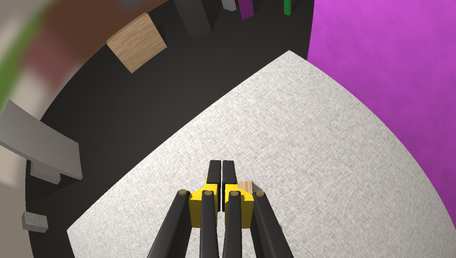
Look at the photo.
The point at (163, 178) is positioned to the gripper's left.
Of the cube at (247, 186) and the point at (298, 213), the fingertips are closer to the cube at (247, 186).
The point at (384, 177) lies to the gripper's right.
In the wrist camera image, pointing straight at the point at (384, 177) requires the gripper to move down.
